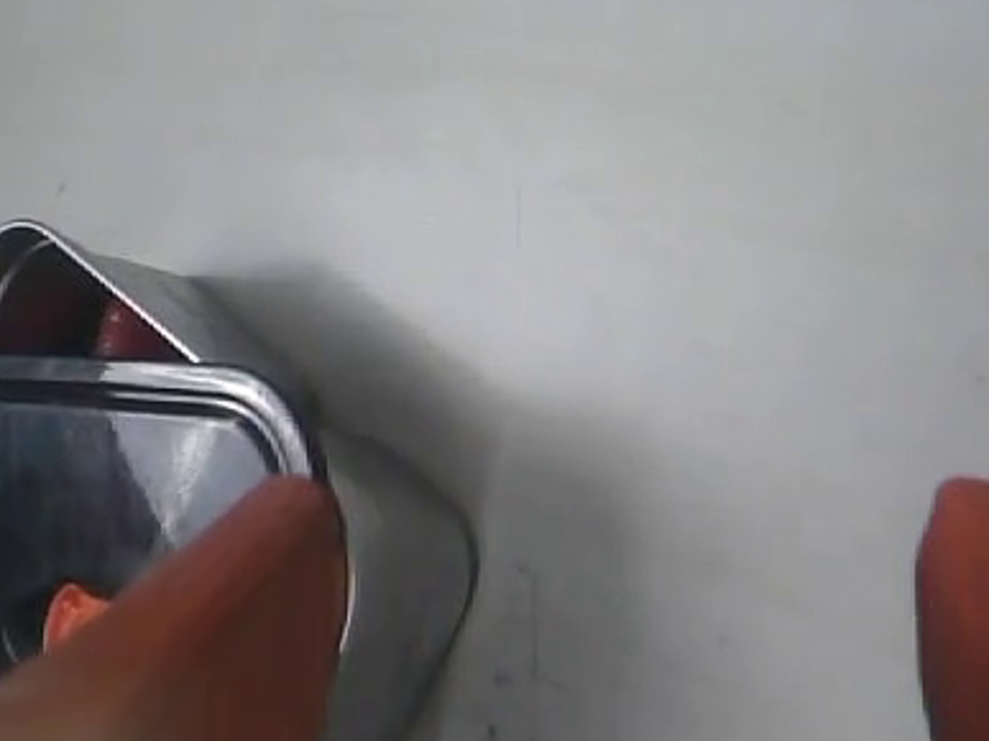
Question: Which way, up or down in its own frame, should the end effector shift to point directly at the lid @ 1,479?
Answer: down

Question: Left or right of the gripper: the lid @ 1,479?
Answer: left

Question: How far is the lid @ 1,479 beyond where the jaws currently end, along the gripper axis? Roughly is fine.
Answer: about 0.24 meters

